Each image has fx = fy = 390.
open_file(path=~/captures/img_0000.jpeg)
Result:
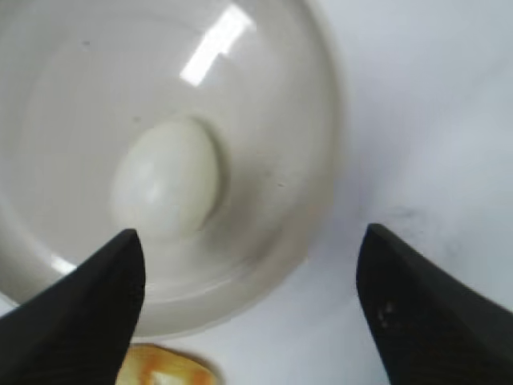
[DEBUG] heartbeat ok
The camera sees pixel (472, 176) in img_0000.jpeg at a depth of 8 in.
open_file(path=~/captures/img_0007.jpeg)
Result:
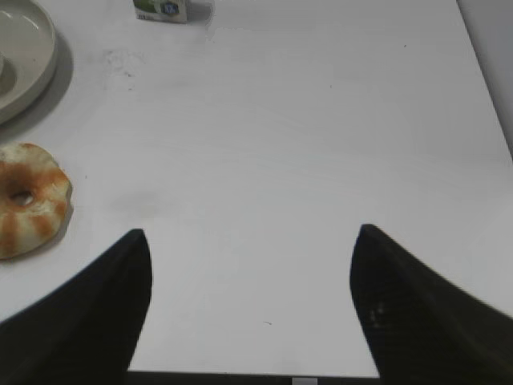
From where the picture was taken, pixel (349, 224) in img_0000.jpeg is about 8 in away.
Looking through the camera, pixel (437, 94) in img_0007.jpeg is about 18 in away.
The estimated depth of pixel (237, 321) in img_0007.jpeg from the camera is 13 in.
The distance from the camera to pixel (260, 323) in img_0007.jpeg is 13 in.
